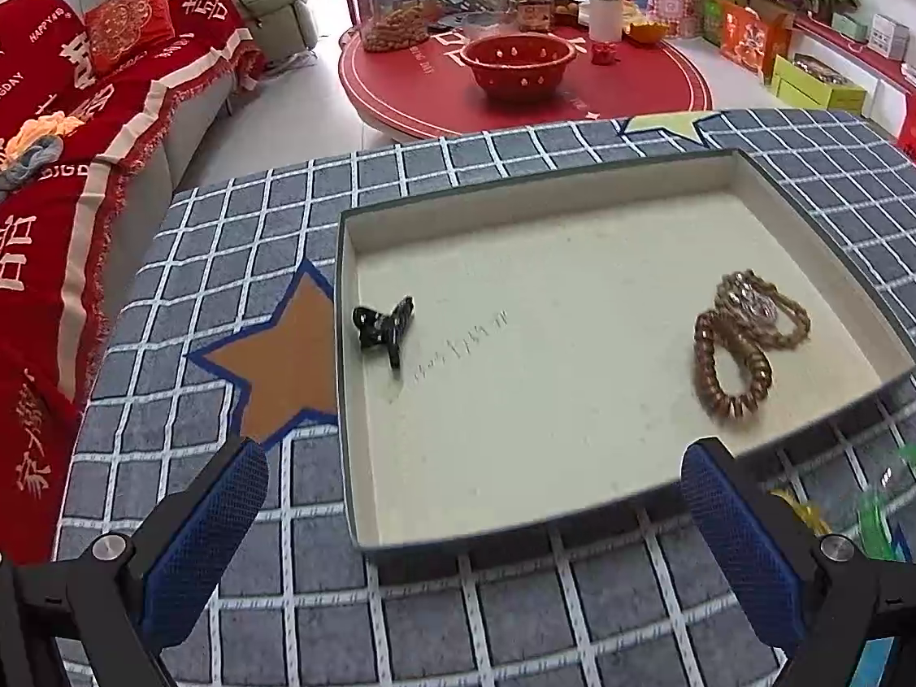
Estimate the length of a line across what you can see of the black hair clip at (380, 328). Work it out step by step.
Physical span ≈ 2.7 cm
Edges: (353, 322), (404, 334)
Span in pixels = √((404 - 353)² + (334 - 322)²) = 52 px
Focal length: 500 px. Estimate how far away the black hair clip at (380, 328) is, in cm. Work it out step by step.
Distance from the camera = focal length × physical span / span in pixels = 500 × 2.7 / 52 = 26.0 cm
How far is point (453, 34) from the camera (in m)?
1.035
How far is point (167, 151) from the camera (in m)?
1.176
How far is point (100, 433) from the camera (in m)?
0.238
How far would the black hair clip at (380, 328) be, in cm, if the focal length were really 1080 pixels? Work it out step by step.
Distance from the camera = focal length × physical span / span in pixels = 1080 × 2.7 / 52 = 56.1 cm
